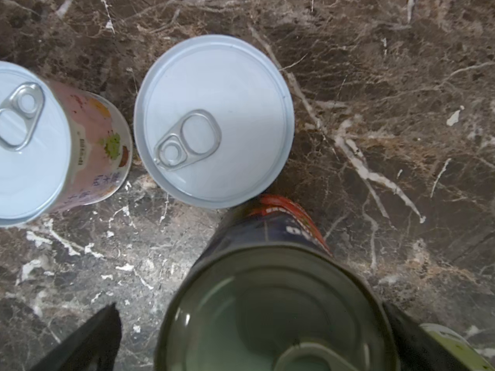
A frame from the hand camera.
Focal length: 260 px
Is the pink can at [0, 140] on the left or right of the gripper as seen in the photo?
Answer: left
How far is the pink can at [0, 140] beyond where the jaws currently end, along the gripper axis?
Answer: roughly 2.4 in
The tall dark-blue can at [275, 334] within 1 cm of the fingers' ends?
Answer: no
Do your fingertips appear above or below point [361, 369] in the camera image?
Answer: above
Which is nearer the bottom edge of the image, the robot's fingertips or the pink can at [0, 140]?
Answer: the robot's fingertips
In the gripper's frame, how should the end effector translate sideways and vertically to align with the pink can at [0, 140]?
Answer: left 4.8 in, up 1.6 in
